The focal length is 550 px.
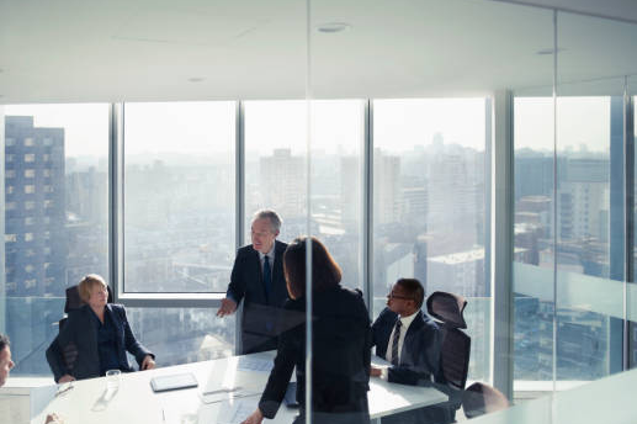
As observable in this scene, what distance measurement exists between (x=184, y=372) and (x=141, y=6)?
205cm

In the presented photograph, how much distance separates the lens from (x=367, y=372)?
8.34 feet

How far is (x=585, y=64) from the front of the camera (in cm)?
343

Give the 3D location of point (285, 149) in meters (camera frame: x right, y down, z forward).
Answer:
(-0.17, -0.32, 2.82)

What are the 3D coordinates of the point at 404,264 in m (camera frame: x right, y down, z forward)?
(0.44, 0.27, 2.81)

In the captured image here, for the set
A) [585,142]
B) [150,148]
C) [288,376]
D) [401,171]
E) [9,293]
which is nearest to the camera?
[9,293]

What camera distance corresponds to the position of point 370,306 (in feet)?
8.55

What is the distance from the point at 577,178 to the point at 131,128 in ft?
11.4

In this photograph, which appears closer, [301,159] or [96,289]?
[301,159]

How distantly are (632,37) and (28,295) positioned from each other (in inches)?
141

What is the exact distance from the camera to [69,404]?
2640 mm

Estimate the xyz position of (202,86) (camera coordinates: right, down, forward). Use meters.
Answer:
(-0.85, -0.92, 3.97)

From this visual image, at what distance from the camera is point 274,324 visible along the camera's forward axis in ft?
10.1

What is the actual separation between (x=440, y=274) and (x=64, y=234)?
185 centimetres

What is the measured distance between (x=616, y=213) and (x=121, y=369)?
11.1ft

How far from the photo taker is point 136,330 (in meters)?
4.01

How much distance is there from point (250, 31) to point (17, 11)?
101 cm

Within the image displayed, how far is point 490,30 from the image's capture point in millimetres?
2857

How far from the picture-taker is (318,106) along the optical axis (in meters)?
2.42

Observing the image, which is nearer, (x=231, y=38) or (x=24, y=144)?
(x=24, y=144)

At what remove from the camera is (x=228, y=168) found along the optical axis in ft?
16.2

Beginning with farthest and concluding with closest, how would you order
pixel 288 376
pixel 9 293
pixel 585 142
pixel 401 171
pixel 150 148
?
pixel 150 148
pixel 585 142
pixel 401 171
pixel 288 376
pixel 9 293

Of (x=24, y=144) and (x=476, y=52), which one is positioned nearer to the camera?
(x=24, y=144)
